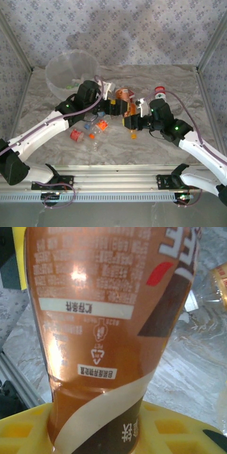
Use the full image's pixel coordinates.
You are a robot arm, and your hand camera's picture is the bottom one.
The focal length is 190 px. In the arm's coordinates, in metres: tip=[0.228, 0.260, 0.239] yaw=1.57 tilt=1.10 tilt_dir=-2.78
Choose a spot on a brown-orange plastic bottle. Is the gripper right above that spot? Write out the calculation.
Brown-orange plastic bottle: at (104, 321)
Going straight down, the gripper lands at: (187, 433)
Offset right in the picture ≈ 0.036 m, ignoring height (the point only appears left of the landing spot because of the viewpoint)
Offset up in the picture ≈ 0.013 m
Picture right, in the arm's axes = (cos(yaw), sin(yaw)) = (cos(1.57), sin(1.57)) = (0.001, 1.000)
Picture up, in the arm's axes = (-sin(yaw), cos(yaw)) = (-1.000, 0.001)
Move = offset right × picture right + offset up × picture up = 0.036 × (0.001, 1.000) + 0.013 × (-1.000, 0.001) = (-0.013, 0.036) m
New position = tip + move = (0.228, 0.260) + (-0.013, 0.036) = (0.215, 0.296) m
Distance to move = √((-0.013)² + 0.036²) = 0.038 m
Lined up (within 0.02 m)? 0.038 ≥ 0.02, so no
